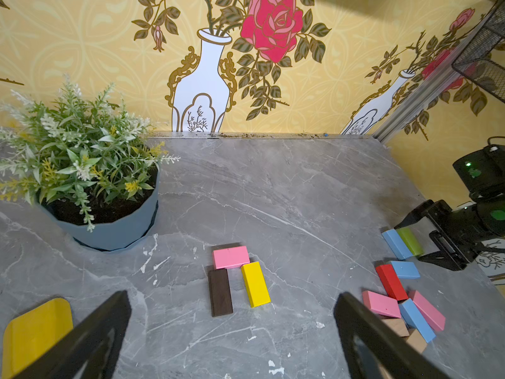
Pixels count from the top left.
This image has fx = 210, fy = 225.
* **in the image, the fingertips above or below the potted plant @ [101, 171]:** below
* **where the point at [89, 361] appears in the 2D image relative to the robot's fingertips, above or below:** below
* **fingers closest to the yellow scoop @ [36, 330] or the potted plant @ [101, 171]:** the potted plant
